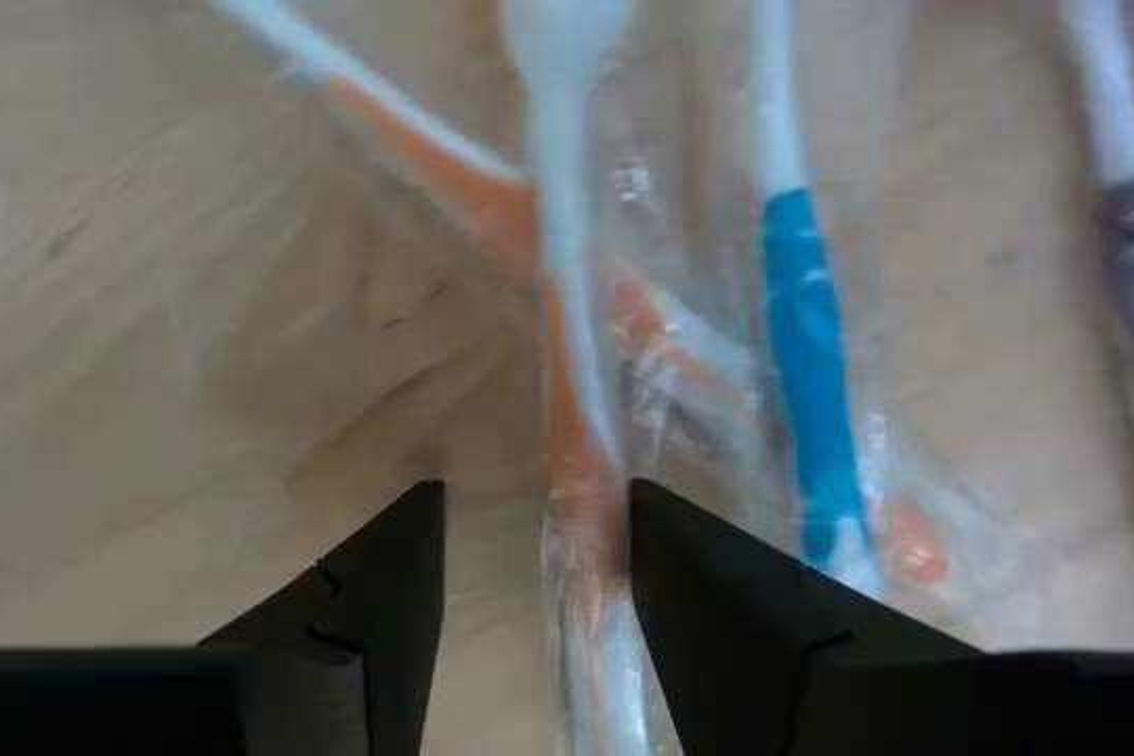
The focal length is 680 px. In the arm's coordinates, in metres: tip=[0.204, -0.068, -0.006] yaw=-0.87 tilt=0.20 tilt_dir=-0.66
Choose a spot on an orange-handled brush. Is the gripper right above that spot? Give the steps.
Orange-handled brush: at (580, 450)
Where the gripper would land: (515, 475)
Gap right in the picture ≈ 0.010 m
Gap up in the picture ≈ 0.006 m
Picture right, in the arm's axes = (cos(yaw), sin(yaw)) = (cos(-0.87), sin(-0.87)) = (0.645, -0.764)
Picture up, in the arm's axes = (-sin(yaw), cos(yaw)) = (0.764, 0.645)
Move = gap right · picture right + gap up · picture up = 0.010 · (0.645, -0.764) + 0.006 · (0.764, 0.645) = (0.011, -0.004) m
Target = tip + move = (0.204, -0.068) + (0.011, -0.004) = (0.215, -0.072) m
Distance to move = √(0.011² + (-0.004)²) = 0.012 m
Lined up (within 0.02 m)? 0.012 < 0.02, so yes
